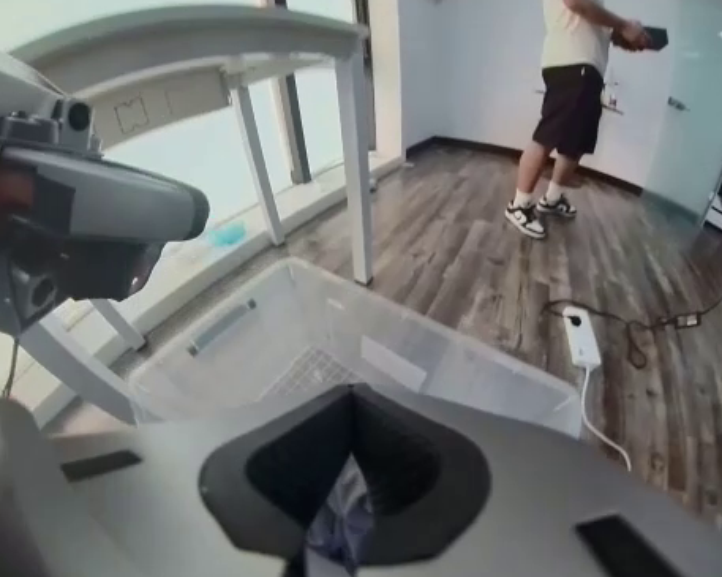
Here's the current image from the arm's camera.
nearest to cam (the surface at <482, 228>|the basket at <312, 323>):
basket at <312, 323>
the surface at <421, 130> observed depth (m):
2.194
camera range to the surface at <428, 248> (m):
1.041
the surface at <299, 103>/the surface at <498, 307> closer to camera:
surface at <498, 307>
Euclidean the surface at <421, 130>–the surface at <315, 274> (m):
2.471
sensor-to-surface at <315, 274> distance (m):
0.505
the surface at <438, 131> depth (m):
2.477
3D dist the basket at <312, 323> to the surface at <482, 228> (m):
1.012
